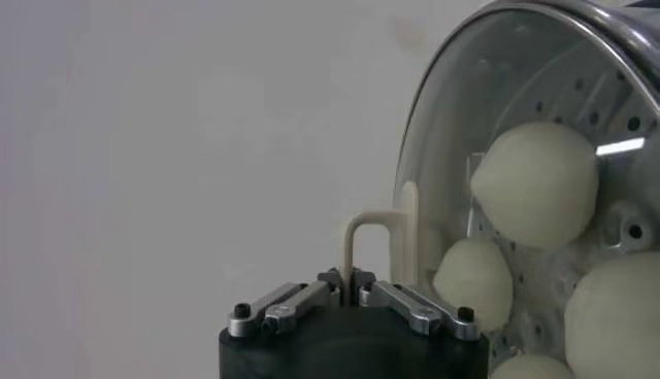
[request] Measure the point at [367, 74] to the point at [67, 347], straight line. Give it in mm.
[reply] 620 mm.
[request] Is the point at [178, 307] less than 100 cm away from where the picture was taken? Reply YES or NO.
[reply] YES.
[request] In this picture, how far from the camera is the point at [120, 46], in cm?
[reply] 52.8 cm.
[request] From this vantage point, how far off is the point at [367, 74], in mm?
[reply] 533 mm.
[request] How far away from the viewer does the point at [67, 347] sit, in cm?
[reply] 51.0 cm.
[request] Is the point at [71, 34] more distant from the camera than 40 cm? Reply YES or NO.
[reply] YES.
